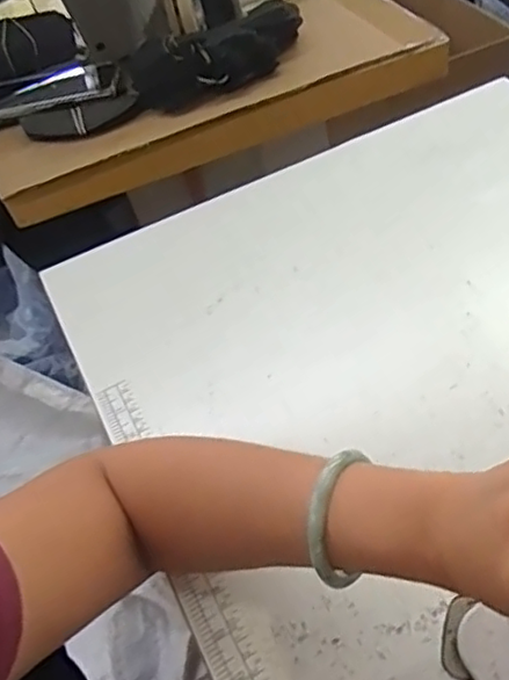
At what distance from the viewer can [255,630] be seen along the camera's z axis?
0.389 m

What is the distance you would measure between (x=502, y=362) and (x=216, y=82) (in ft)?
1.502

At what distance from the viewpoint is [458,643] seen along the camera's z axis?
1.181 feet

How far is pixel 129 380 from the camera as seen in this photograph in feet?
1.712

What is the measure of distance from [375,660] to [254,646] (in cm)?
6.6

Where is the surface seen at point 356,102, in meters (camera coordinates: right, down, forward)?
(0.124, -0.286, 0.777)

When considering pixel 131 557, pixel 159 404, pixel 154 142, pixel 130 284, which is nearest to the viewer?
pixel 131 557

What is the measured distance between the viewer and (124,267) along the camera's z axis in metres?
0.599

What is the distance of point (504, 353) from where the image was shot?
473mm

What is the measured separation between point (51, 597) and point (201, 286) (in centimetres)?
28.7

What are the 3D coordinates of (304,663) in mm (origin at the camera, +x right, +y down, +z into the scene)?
(29, 172, 374)

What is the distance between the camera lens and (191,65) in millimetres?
720

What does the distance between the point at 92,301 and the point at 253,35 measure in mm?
363

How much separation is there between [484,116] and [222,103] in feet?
0.925

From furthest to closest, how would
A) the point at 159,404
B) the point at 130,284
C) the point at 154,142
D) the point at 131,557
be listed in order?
the point at 154,142 > the point at 130,284 > the point at 159,404 > the point at 131,557

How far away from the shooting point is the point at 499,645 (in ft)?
1.147

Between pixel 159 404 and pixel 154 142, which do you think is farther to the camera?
pixel 154 142

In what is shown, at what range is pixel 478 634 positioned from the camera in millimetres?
357

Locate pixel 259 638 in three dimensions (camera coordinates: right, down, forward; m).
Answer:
(0.005, 0.163, 0.386)

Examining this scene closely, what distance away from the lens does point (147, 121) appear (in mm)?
731

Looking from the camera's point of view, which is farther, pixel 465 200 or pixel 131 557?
pixel 465 200

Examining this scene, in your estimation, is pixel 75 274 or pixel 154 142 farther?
pixel 154 142

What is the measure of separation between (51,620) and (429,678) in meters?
0.191
